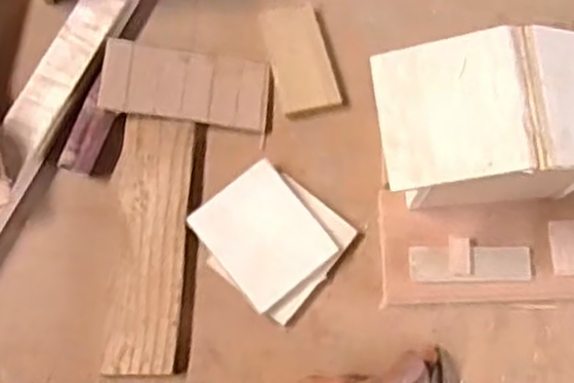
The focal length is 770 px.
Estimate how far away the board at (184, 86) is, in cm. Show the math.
Edge pixels: (101, 73), (269, 98)
True size ≈ 12.9 cm
Size in the image = √((269 - 101)² + (98 - 73)²) = 170 px
Distance from the camera = focal length × true size / size in the image = 770 × 12.9 / 170 = 58.4 cm
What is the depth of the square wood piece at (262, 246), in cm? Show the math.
Edge pixels: (222, 189), (300, 285)
True size ≈ 9.0 cm
Size in the image = √((300 - 222)² + (285 - 189)²) = 124 px
Distance from the camera = focal length × true size / size in the image = 770 × 9.0 / 124 = 55.9 cm
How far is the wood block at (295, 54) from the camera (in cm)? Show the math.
Edge pixels: (287, 5), (312, 112)
True size ≈ 8.6 cm
Size in the image = √((312 - 287)² + (112 - 5)²) = 110 px
Distance from the camera = focal length × true size / size in the image = 770 × 8.6 / 110 = 60.2 cm
